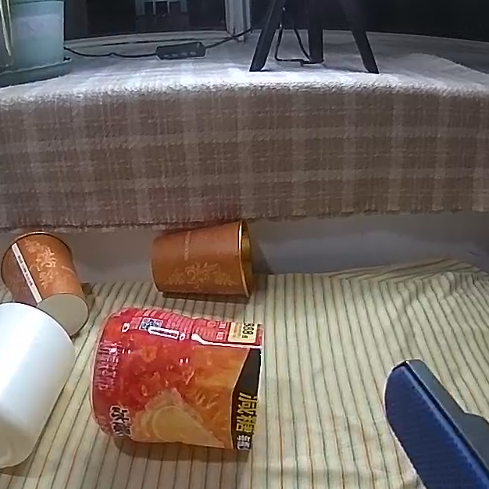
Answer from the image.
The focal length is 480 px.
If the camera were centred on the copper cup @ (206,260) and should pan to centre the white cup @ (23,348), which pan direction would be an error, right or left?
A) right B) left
A
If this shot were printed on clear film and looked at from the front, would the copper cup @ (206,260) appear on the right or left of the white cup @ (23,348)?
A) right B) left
A
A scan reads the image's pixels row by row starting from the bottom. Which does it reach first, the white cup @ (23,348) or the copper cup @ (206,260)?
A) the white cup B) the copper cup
A
